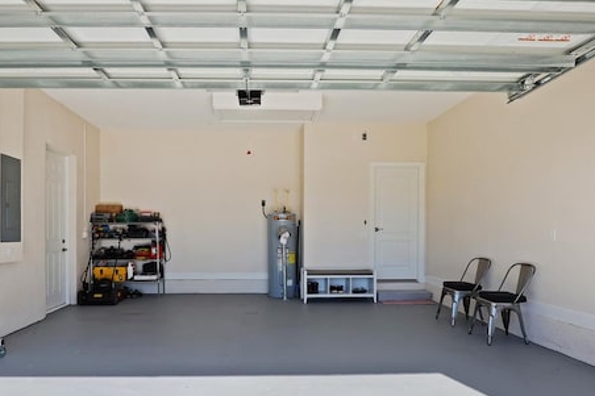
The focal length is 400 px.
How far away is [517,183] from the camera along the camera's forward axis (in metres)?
5.00

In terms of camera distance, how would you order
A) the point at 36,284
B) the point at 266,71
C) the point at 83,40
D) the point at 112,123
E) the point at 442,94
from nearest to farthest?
the point at 83,40
the point at 266,71
the point at 36,284
the point at 442,94
the point at 112,123

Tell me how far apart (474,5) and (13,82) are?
4005 mm

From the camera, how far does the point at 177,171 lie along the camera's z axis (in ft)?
24.4

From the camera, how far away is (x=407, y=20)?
113 inches

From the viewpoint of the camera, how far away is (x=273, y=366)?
11.6 feet

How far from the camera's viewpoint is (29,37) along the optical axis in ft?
9.72

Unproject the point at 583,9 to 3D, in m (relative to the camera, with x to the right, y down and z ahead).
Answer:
(1.92, -1.26, 3.01)

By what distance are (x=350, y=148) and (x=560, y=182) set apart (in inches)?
139

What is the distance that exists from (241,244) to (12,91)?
14.3ft

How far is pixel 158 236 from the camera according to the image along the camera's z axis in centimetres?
694

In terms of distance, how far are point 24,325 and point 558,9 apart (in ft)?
20.1

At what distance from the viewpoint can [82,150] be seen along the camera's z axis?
6.46 m

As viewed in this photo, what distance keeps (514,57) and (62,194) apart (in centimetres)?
620

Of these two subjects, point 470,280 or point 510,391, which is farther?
point 470,280

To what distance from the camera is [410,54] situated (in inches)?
135

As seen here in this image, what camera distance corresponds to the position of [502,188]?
5295mm

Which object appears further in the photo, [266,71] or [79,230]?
[79,230]

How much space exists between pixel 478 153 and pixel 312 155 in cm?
265

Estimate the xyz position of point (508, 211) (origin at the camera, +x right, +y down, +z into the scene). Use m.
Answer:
(2.56, 0.18, 5.16)

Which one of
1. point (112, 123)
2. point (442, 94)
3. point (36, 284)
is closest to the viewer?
point (36, 284)

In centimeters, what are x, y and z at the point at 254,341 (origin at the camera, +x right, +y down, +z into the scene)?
(-49, 163, 433)

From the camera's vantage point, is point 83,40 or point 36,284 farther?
point 36,284
